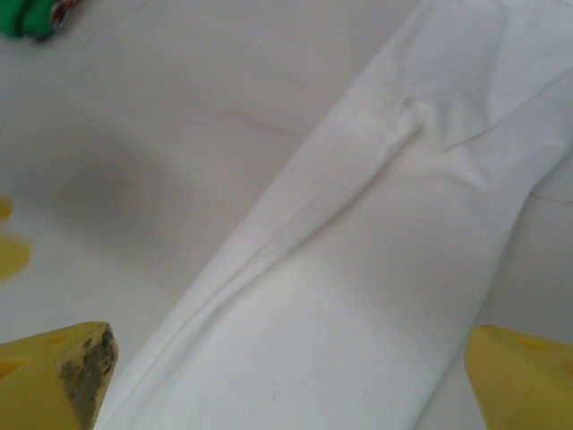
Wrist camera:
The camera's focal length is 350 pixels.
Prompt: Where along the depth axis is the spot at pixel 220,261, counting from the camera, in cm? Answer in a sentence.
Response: In this image, the depth of the spot at pixel 220,261 is roughly 27.9 cm.

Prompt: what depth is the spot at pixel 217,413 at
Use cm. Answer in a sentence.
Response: In this image, the depth of the spot at pixel 217,413 is roughly 24.0 cm.

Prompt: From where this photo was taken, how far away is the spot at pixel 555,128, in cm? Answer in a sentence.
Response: Measured from the camera, the spot at pixel 555,128 is 28.0 cm away.

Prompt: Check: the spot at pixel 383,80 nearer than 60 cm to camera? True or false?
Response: True.

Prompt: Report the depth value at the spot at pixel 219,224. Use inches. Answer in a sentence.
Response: The spot at pixel 219,224 is at a depth of 11.5 in.

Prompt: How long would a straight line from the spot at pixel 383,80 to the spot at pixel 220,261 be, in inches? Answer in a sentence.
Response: Going straight from the spot at pixel 383,80 to the spot at pixel 220,261 covers 8.6 in.

